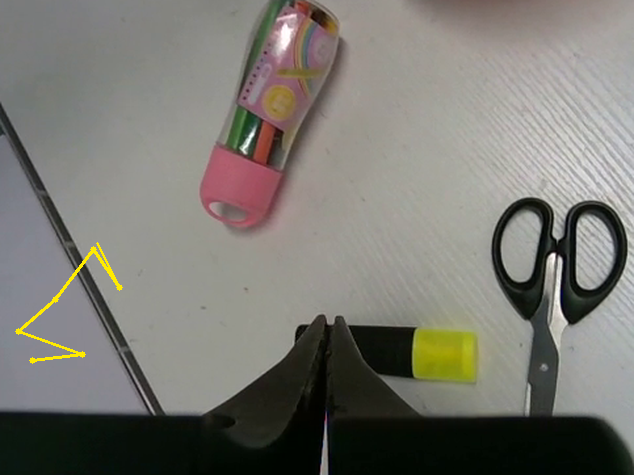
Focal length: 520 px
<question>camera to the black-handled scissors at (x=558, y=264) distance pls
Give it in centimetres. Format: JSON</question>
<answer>{"result_cm": 25}</answer>
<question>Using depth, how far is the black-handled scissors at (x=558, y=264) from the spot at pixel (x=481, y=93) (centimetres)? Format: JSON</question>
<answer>{"result_cm": 10}</answer>
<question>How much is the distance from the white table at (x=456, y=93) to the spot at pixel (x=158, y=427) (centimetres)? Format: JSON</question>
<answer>{"result_cm": 29}</answer>
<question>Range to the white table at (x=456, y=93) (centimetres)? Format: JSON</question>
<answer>{"result_cm": 29}</answer>
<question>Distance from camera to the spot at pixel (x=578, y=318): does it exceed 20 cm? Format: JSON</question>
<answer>{"result": true}</answer>
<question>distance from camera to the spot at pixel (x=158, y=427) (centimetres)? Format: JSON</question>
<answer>{"result_cm": 3}</answer>
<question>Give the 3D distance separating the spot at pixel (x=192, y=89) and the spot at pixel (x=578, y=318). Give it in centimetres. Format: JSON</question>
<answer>{"result_cm": 29}</answer>
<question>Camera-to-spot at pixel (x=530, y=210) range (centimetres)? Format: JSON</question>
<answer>{"result_cm": 27}</answer>
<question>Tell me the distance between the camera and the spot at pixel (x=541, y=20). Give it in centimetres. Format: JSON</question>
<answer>{"result_cm": 28}</answer>
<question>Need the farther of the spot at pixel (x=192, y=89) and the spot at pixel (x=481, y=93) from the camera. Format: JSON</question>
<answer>{"result": "spot at pixel (x=192, y=89)"}</answer>
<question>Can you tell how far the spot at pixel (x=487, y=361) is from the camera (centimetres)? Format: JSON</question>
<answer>{"result_cm": 27}</answer>
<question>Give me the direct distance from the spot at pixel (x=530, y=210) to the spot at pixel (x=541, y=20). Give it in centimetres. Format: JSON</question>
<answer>{"result_cm": 10}</answer>
